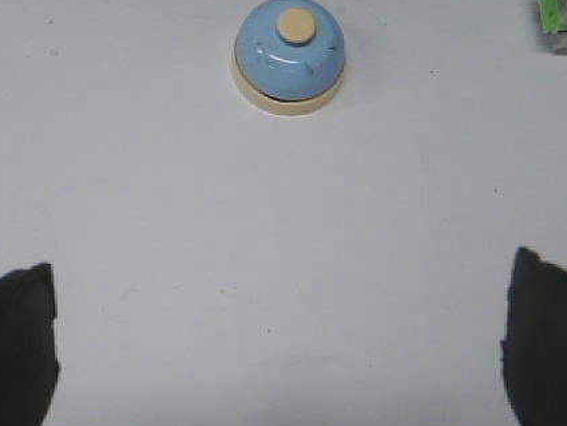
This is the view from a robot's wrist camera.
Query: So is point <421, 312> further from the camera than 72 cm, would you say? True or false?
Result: False.
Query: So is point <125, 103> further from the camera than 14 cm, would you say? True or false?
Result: True.
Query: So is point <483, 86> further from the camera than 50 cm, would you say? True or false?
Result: False.
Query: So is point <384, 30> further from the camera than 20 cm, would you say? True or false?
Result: True.
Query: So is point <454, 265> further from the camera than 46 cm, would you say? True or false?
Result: False.
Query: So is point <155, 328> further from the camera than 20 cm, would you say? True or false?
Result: True.
